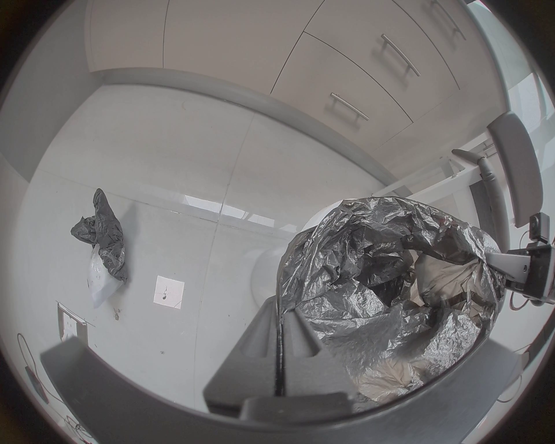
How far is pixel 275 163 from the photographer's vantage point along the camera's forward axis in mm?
457

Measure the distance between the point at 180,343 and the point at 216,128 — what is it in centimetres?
58.7

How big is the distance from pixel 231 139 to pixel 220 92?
223mm

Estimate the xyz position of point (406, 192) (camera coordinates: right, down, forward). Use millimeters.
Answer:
(796, -188, 733)

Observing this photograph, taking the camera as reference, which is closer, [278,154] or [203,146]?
[203,146]

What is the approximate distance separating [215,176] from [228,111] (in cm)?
28.6

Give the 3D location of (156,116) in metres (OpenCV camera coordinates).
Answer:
(-0.386, -0.339, 0.329)

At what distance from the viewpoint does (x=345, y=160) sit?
0.638 m

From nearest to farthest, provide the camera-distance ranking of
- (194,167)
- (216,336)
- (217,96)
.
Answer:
(216,336)
(194,167)
(217,96)

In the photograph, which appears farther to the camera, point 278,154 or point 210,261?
point 278,154

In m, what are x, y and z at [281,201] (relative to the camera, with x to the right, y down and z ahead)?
(0.011, -0.060, 0.427)

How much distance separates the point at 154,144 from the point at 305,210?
19.18 inches

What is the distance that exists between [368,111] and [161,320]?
0.800m

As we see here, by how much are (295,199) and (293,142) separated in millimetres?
245

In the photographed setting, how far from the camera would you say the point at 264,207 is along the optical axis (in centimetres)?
39.9

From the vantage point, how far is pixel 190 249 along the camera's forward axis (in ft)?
0.979

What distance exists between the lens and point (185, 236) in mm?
301

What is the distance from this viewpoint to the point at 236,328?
0.290 metres

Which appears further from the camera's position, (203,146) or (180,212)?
(203,146)

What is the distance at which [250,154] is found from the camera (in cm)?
42.7

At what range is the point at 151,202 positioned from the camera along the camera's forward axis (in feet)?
0.930

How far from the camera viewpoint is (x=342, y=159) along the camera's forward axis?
0.625 meters

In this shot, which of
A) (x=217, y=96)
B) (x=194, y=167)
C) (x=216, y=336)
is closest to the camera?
(x=216, y=336)
